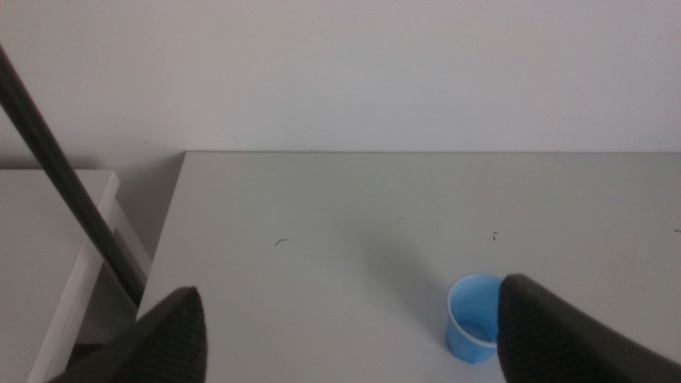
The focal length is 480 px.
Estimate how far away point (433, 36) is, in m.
0.529
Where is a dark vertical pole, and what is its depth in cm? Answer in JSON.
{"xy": [19, 106], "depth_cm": 32.8}
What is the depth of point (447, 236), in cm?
57.8
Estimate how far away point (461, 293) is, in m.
0.463
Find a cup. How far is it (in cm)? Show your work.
Pixel: (474, 290)
Edges: (469, 362), (475, 274)
Size in pixels = √((475 − 469)² + (362 − 274)²) = 88 px
Real size ≈ 8.8 cm
Distance = focal length × real size ÷ size in pixels = 480 × 8.8 ÷ 88 = 48.0 cm
